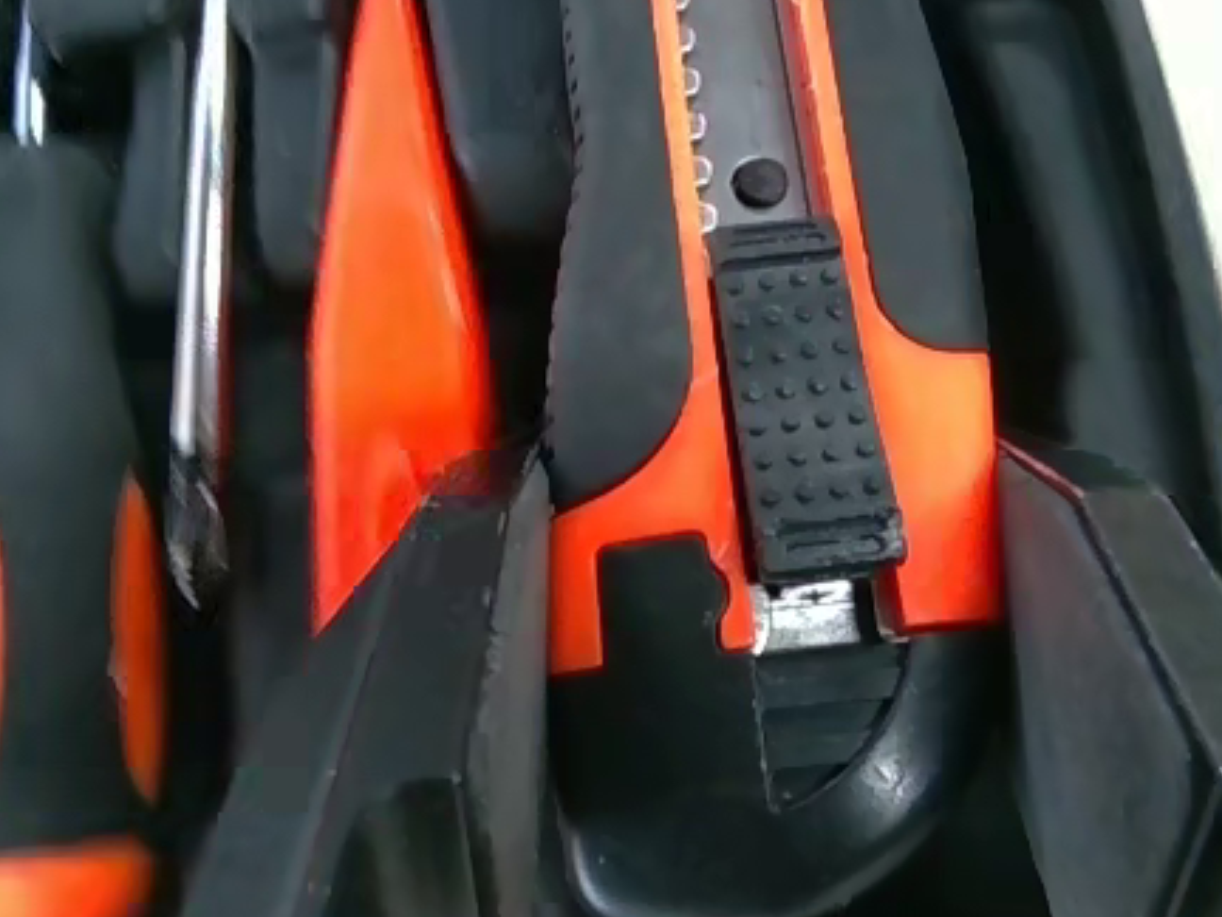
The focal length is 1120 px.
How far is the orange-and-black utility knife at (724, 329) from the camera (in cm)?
8.9
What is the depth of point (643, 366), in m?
0.087
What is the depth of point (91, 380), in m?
0.105
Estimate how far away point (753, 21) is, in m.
0.097
